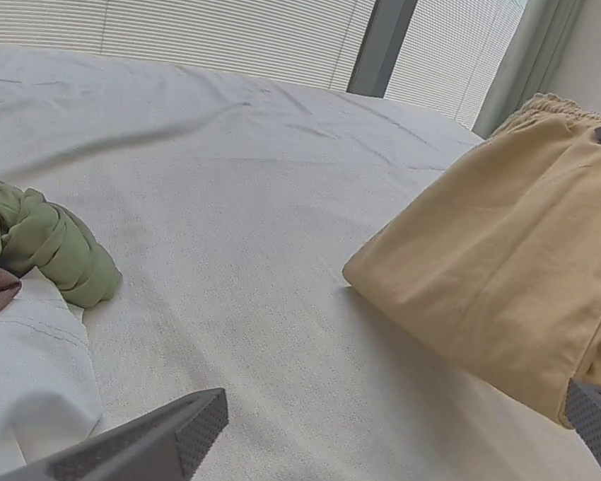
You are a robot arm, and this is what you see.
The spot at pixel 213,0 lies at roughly 105.1 cm from the camera.
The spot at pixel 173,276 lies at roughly 32.4 cm from the camera.
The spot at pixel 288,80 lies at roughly 131.6 cm from the camera.
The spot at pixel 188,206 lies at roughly 41.3 cm from the camera.
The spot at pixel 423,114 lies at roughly 133.0 cm from the camera.
